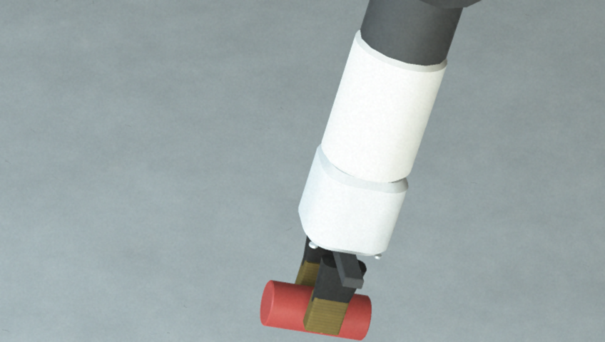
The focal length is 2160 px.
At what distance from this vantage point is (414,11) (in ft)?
3.654

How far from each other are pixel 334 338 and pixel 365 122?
453mm

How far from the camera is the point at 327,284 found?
118.6 centimetres

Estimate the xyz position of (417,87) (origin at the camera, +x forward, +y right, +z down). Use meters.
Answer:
(1.134, 0.060, -0.044)

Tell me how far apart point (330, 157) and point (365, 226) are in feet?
0.140

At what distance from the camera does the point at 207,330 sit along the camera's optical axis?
1.572 metres

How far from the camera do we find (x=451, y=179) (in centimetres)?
175.4

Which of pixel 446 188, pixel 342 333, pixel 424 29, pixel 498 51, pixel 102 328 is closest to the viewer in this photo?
pixel 424 29

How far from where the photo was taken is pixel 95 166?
174.9 centimetres

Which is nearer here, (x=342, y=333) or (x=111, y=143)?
(x=342, y=333)

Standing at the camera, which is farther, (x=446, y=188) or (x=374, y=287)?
(x=446, y=188)

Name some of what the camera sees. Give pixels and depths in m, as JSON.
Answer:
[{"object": "cylinder", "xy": [294, 305], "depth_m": 1.208}]

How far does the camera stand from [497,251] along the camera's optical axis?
5.485ft

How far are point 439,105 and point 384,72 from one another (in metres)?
0.725

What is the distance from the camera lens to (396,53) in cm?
112.5

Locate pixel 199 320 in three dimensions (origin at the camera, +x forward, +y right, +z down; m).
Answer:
(1.582, -0.075, 0.110)

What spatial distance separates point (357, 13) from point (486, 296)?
1.444ft

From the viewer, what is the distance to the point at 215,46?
1.919 meters
